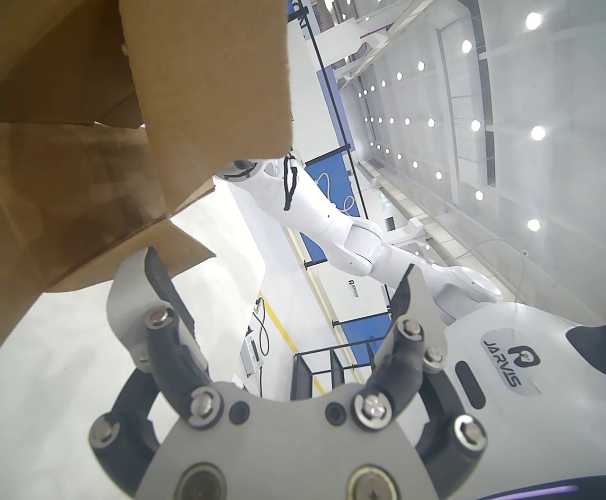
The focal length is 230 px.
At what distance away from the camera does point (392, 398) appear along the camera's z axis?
59 millimetres

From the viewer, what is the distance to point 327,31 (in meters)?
4.128

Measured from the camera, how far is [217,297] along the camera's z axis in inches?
18.96

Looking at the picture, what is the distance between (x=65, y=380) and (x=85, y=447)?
2.69 inches

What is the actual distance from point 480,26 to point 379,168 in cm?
372.4

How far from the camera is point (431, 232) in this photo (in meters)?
5.519

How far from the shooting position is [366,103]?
6109 millimetres

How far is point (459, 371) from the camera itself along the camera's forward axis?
321 mm

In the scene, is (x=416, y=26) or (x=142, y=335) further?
(x=416, y=26)

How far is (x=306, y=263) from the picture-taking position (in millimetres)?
3376

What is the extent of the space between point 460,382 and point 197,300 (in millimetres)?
444

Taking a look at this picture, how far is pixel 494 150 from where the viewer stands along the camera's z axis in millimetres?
3713

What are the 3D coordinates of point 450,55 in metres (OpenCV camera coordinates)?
(2.916, -3.589, 3.745)

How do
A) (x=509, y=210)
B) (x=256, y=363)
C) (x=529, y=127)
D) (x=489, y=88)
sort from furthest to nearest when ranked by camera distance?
(x=509, y=210) > (x=489, y=88) > (x=529, y=127) > (x=256, y=363)

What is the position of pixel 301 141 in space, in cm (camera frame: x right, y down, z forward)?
(14.0, -132.4, 263.8)

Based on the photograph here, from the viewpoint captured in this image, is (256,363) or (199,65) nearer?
(199,65)

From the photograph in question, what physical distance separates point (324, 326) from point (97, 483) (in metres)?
3.397

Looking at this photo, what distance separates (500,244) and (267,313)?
4812mm

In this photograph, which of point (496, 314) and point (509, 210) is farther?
point (509, 210)

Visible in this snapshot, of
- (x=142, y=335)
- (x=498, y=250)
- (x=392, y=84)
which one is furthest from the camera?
(x=392, y=84)

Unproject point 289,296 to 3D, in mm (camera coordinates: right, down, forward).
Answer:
(-5, 469, 2535)

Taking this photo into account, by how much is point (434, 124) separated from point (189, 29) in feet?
20.833

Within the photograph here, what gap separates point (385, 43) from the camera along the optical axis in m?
4.689
